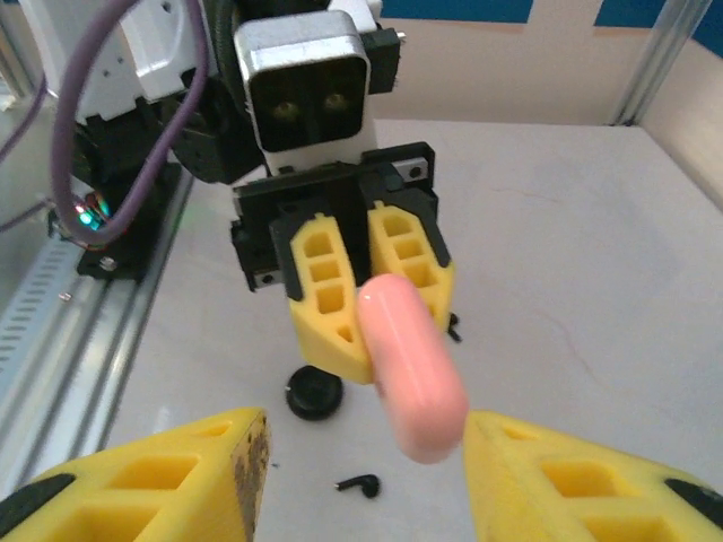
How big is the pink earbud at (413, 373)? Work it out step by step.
Actual size ≈ 5.9 cm
Edge pixels: (377, 276), (446, 457)
Size in the image = √((446 − 377)² + (457 − 276)²) = 194 px
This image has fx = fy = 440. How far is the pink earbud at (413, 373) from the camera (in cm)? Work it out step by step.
Depth = focal length × actual size / size in the image = 440 × 5.9 / 194 = 13.4 cm
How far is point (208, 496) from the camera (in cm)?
6.1
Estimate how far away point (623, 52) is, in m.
0.725
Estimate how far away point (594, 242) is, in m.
0.534
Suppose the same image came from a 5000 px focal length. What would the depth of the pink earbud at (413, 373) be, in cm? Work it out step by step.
Depth = focal length × actual size / size in the image = 5000 × 5.9 / 194 = 152.1 cm
